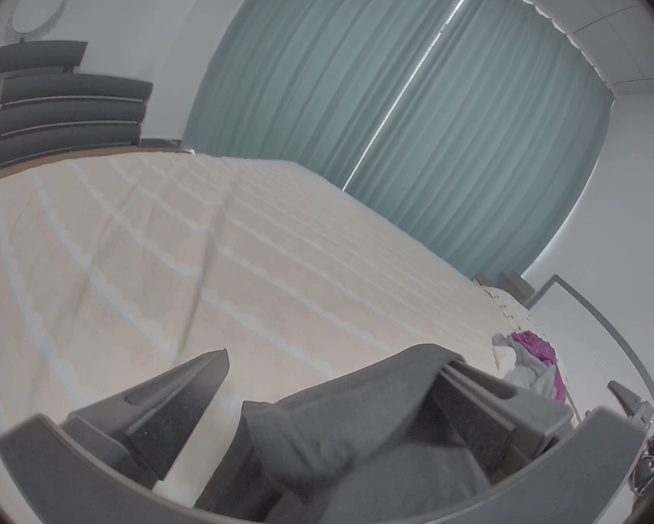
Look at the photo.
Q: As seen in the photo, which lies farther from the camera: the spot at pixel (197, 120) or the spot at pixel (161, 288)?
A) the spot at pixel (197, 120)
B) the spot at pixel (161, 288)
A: A)
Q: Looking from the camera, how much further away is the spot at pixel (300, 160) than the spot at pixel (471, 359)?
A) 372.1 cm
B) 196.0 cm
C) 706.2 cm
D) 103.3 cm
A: D)
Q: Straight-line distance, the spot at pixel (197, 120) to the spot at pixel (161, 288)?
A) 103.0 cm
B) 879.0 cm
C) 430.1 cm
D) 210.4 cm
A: D)
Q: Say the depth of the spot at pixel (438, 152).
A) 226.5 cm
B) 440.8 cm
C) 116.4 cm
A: C)
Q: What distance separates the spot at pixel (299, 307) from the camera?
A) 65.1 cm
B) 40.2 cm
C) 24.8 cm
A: C)
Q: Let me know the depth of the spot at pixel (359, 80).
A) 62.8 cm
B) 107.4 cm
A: B)
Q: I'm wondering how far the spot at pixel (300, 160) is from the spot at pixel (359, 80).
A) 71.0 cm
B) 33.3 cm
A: A)
